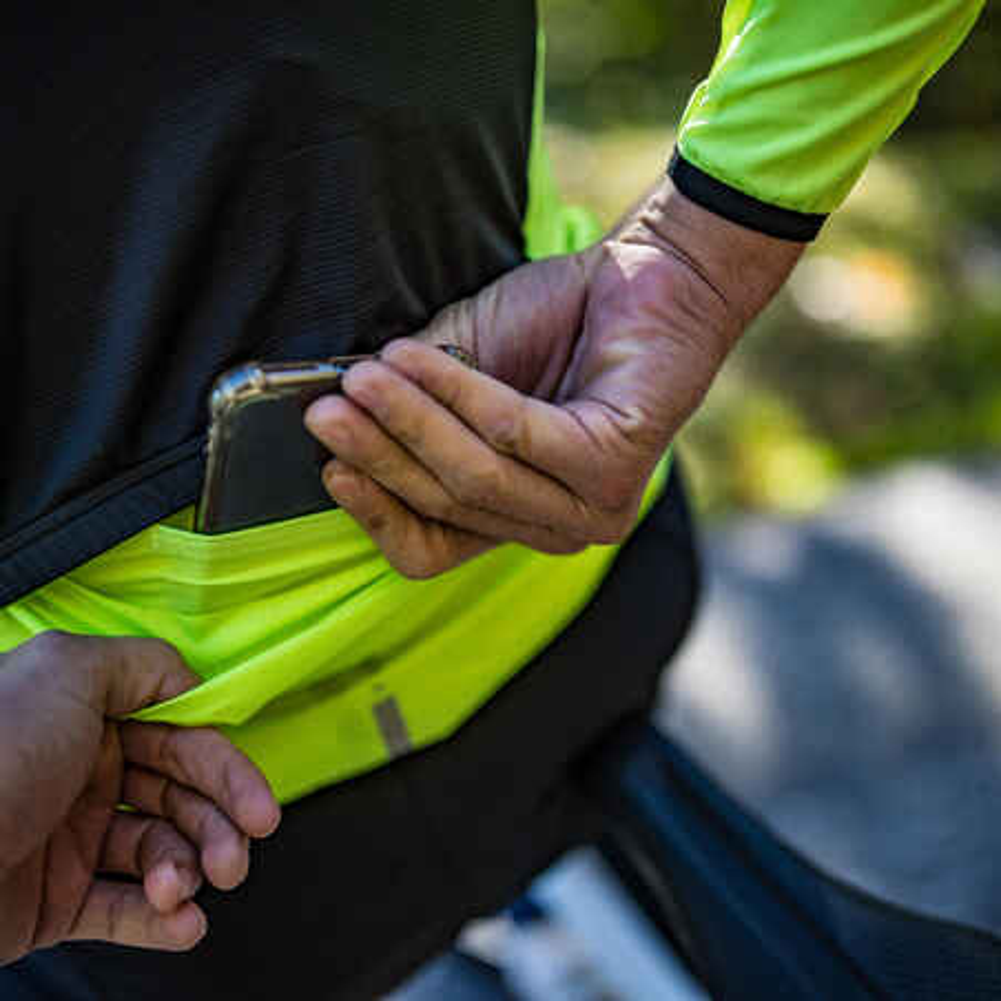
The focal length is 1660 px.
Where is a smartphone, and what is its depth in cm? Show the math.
Position in the image: (269, 441)
Opposite edges: (202, 532), (344, 355)
Apparent size = √((344 − 202)² + (532 − 355)²) = 227 px
True size ≈ 8.6 cm
Distance = focal length × true size / apparent size = 1660 × 8.6 / 227 = 62.9 cm
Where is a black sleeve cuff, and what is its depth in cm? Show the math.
Position in the image: (742, 204)
Opposite edges: (667, 171), (816, 235)
Apparent size = √((816 − 667)² + (235 − 171)²) = 162 px
True size ≈ 6.6 cm
Distance = focal length × true size / apparent size = 1660 × 6.6 / 162 = 67.6 cm
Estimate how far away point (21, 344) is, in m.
0.635
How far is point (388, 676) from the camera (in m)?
0.717
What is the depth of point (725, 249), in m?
0.682
